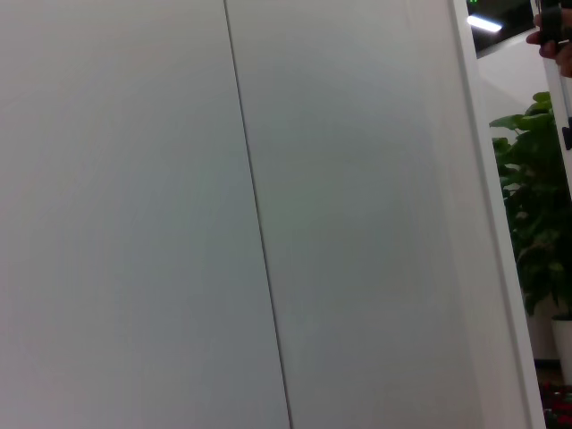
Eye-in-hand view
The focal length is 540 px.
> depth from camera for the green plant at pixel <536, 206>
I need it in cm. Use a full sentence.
The estimated depth of the green plant at pixel <536, 206> from the camera is 223.3 cm.
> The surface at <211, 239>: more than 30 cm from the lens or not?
yes
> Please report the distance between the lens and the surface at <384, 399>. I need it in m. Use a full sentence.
The estimated depth of the surface at <384, 399> from the camera is 0.756 m.
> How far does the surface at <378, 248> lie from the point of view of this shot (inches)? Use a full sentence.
Relative to the camera, the surface at <378, 248> sits at a depth of 31.1 in.
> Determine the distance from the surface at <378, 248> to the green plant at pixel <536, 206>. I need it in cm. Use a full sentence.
The distance of the surface at <378, 248> from the green plant at pixel <536, 206> is about 169.0 cm.
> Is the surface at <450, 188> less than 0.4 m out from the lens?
no
